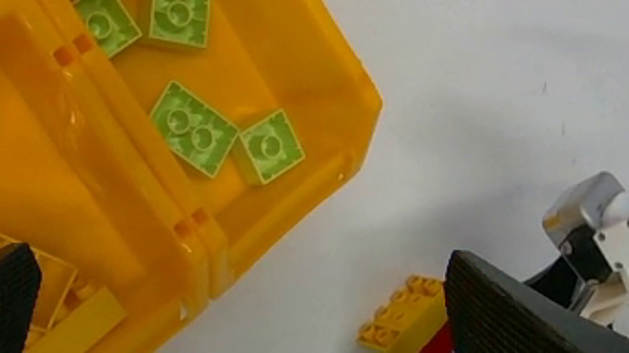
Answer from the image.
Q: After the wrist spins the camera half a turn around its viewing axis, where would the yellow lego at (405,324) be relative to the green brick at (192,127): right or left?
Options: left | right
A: left
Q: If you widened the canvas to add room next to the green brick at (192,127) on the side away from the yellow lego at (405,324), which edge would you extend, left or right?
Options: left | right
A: left
